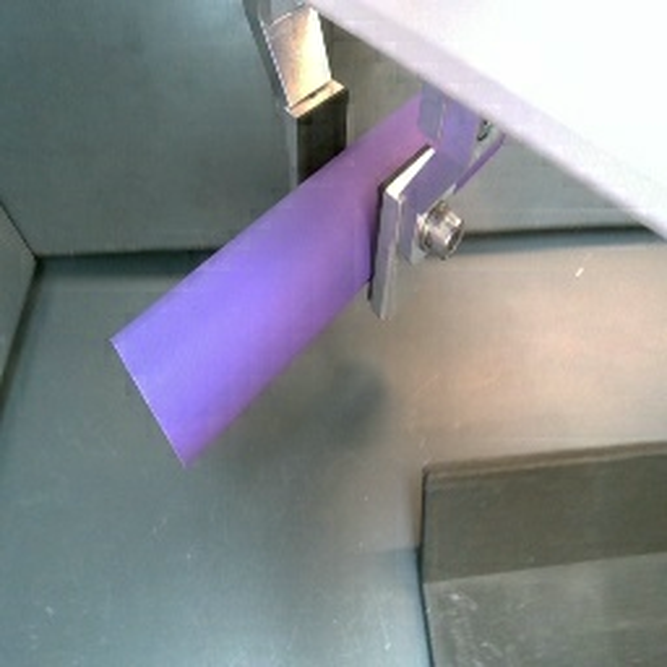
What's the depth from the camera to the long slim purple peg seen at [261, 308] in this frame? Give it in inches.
It's roughly 4.8 inches from the lens.
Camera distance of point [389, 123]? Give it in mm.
I'd say 155 millimeters.
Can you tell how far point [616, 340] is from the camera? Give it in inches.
I'd say 9.5 inches.
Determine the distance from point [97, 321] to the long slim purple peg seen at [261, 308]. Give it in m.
Best guess: 0.158 meters.
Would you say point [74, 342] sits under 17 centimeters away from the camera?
No.
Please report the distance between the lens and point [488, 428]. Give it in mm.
About 215 millimeters.
